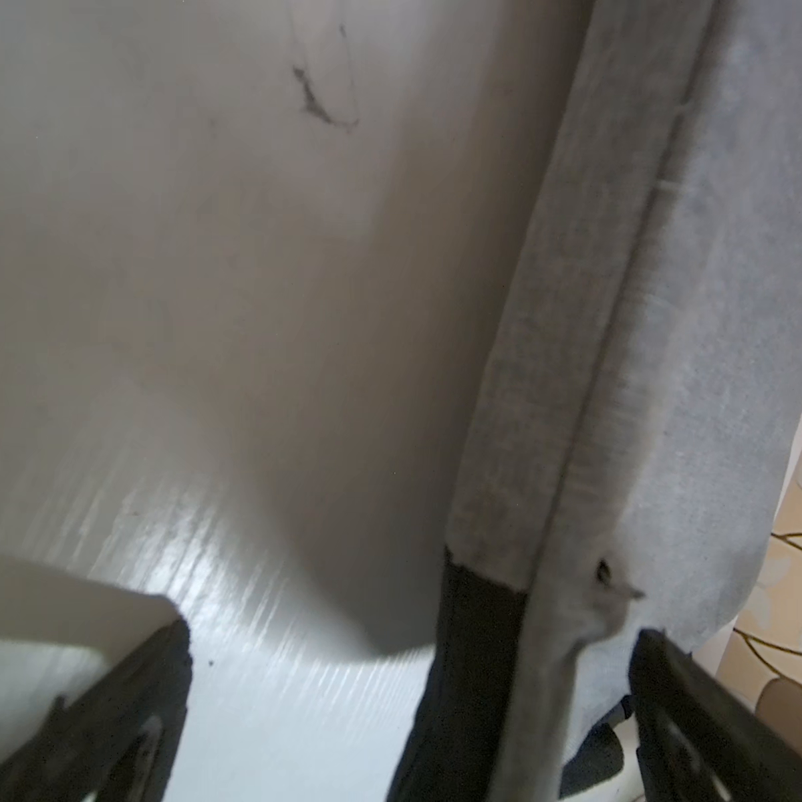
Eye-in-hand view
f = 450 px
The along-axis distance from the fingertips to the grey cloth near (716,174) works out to 32 mm.
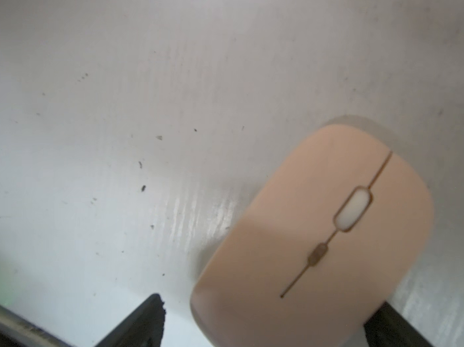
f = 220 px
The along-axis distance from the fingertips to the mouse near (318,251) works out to 7 mm.
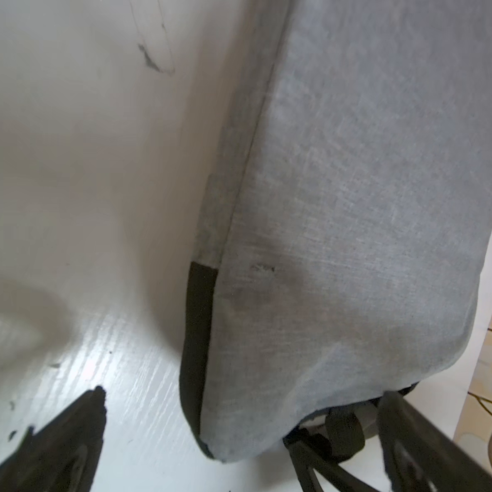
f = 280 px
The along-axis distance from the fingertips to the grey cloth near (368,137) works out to 69 mm.
